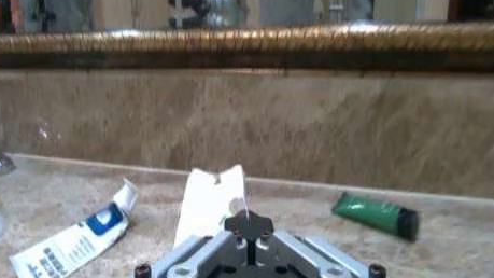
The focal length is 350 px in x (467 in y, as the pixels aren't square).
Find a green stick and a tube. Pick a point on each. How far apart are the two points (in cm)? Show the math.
Green stick: pixel (373, 212), depth ≈ 42.1 cm
Tube: pixel (75, 247), depth ≈ 39.2 cm
Offset across the image ≈ 34.7 cm
Depth offset = 42.1 - 39.2 = 2.9 cm
Distance = √(offset across the image² + depth offset²) = √(34.7² + 2.9²) = 34.8 cm
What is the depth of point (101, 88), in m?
0.614
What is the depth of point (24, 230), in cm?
44.9
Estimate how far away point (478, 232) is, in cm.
40.7
